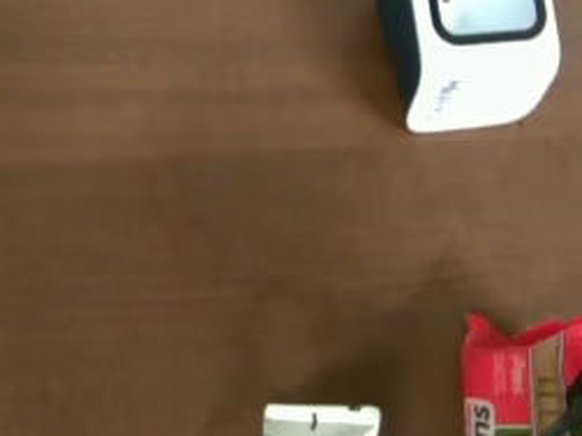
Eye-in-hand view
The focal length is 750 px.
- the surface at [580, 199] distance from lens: 19.3 inches
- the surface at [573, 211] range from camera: 19.1 inches
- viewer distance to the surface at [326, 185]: 18.1 inches
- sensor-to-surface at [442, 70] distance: 17.1 inches
